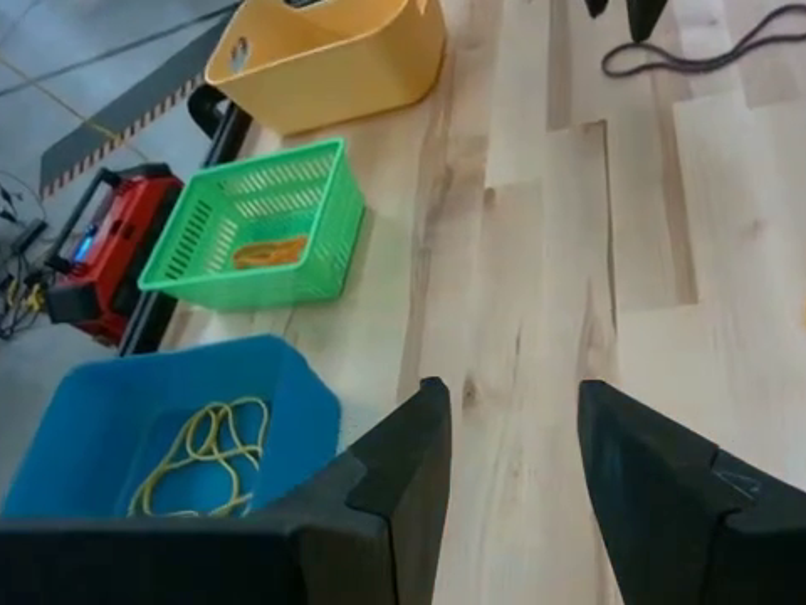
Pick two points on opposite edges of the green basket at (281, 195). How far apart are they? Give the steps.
True span: about 16.2 cm
Edge pixels: (148, 261), (362, 212)
Span in pixels = sqrt((362 - 148)^2 + (261 - 212)^2) = 220 px
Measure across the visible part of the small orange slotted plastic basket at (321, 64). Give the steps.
True span: about 20.9 cm
Edge pixels: (207, 67), (439, 67)
Span in pixels = 439 - 207 = 232 px
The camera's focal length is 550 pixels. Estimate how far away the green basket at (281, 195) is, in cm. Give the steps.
Distance = focal length * true span / span in pixels = 550 * 16.2 / 220 = 40.5 cm
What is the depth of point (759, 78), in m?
0.346
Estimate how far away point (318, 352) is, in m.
0.370
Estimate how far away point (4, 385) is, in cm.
199.9
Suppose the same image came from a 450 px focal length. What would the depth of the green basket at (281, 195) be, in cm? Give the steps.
Distance = focal length * true span / span in pixels = 450 * 16.2 / 220 = 33.1 cm
